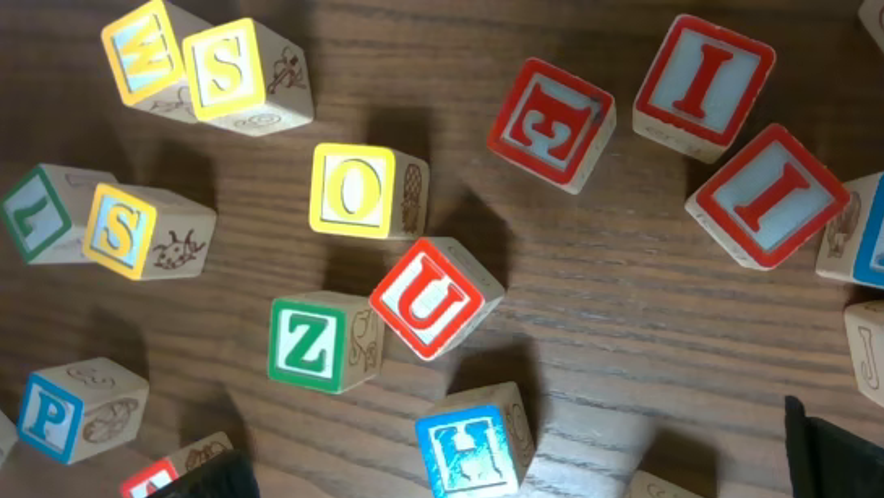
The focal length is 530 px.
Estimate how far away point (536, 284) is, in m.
0.19
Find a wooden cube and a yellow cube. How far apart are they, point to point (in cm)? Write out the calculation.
Wooden cube: at (557, 115), depth ≈ 15.7 cm
Yellow cube: at (362, 172), depth ≈ 17.3 cm
Difference across the image ≈ 6.4 cm
Depth difference = 17.3 - 15.7 = 1.6 cm
Straight-line distance = √(difference across the image² + depth difference²) = √(6.4² + 1.6²) = 6.6 cm
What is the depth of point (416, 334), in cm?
17.3
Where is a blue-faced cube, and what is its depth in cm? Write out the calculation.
Pixel: (474, 430)
Edge pixels: (424, 458), (530, 432)
Size in pixels = √((530 - 424)² + (458 - 432)²) = 109 px
Real size ≈ 3.8 cm
Depth = focal length · real size / size in pixels = 530 · 3.8 / 109 = 18.5 cm
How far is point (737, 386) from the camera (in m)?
0.18
